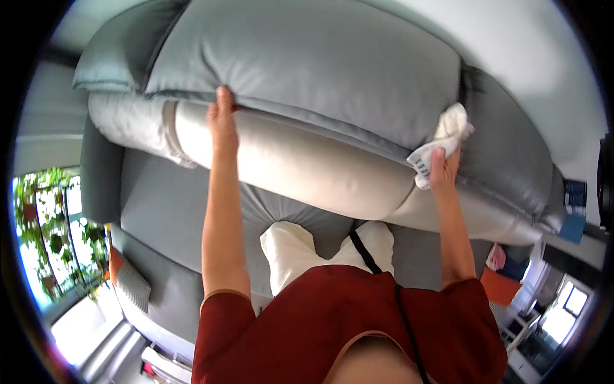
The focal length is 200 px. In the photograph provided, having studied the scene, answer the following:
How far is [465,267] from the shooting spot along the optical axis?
0.893ft

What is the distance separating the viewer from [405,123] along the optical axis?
25.4 cm

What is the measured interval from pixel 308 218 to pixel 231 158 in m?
0.50

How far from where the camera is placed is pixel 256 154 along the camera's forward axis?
429mm

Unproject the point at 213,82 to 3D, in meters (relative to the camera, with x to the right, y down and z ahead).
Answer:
(-0.163, -0.164, 0.259)

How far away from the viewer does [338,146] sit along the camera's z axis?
38.9 centimetres

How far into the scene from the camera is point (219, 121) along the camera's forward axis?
0.942 ft

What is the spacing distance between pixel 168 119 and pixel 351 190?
0.50 meters

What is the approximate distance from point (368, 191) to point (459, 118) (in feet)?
0.91

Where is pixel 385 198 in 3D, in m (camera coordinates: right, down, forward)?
(0.180, 0.036, 0.474)

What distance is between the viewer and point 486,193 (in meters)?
0.34

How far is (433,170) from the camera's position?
0.28 m

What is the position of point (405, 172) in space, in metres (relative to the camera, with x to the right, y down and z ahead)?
(0.209, -0.027, 0.416)

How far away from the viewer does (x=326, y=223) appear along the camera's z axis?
0.75m

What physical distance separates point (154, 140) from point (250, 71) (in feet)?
1.37

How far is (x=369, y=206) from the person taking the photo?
0.50 m

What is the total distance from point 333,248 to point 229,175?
0.59 m
